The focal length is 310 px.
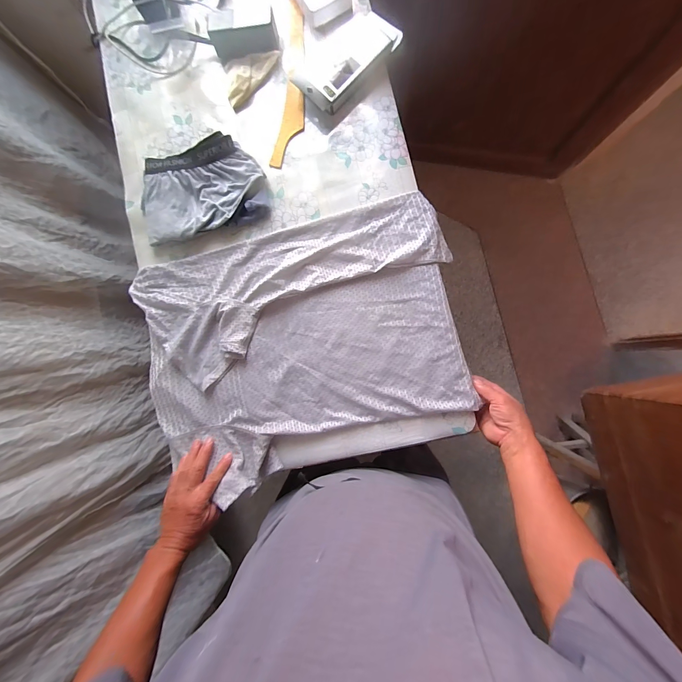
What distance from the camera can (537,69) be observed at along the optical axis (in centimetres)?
100.2

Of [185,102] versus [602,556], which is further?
[185,102]

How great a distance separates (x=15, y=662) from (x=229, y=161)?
3.287ft

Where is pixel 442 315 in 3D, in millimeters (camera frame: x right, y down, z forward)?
(190, -47, 576)

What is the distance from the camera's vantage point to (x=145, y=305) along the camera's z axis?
62.3 cm

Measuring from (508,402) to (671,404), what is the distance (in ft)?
1.17

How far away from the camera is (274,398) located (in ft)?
1.97

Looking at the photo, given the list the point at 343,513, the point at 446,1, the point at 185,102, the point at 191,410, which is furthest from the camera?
the point at 446,1

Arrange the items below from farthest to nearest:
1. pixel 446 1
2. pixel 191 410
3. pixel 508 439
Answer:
pixel 446 1
pixel 191 410
pixel 508 439

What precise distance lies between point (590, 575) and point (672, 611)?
0.75 m

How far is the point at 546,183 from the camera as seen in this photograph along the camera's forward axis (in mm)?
1406

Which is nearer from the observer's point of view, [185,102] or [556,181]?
[185,102]

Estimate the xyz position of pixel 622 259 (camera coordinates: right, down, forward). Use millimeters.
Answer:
(1280, -371, 1398)

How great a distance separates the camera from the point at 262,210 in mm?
626

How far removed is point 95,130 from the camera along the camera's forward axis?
1.07 metres

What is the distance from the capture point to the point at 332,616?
0.24 meters

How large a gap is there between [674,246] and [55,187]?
2361 mm

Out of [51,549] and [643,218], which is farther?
[643,218]

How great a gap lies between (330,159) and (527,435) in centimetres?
62.9

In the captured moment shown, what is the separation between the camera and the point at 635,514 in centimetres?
74.0

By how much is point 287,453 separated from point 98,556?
56.8cm

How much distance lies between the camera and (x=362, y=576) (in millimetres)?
275

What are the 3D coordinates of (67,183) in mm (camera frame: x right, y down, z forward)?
(-809, -465, 909)
